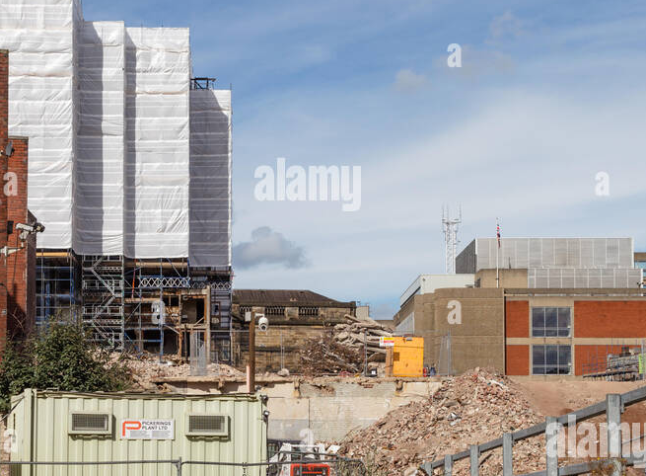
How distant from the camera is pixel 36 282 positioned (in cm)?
6124

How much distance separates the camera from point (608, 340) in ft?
255

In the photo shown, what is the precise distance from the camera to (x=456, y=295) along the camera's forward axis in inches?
3113

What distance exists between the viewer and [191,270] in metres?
70.4

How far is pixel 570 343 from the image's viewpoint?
78308mm

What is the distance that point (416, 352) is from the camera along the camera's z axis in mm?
56778

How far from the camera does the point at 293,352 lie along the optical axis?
262 feet

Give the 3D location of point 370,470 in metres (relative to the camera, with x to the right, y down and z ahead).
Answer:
(0.38, 1.86, 9.76)

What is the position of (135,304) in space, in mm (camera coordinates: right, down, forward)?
(-9908, 3519, 64276)

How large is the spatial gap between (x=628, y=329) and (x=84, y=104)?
37348mm

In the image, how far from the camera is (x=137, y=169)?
65.5m

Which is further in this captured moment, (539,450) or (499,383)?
(499,383)

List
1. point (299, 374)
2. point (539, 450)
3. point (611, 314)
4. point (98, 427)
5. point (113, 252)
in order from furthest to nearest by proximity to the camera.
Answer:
point (611, 314)
point (113, 252)
point (299, 374)
point (539, 450)
point (98, 427)

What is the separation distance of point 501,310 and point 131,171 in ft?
86.9

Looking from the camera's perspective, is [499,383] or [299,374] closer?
[499,383]

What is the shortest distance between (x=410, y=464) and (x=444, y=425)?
4365mm

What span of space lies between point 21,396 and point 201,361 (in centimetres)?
3083

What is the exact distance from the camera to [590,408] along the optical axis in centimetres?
921

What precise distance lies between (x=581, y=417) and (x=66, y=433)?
9301mm

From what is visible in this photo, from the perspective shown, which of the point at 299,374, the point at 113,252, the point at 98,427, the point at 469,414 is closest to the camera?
the point at 98,427

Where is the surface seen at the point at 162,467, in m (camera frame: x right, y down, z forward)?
(-2.29, 3.27, 17.35)

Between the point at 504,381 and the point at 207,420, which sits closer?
the point at 207,420

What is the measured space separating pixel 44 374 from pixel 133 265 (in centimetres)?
3352
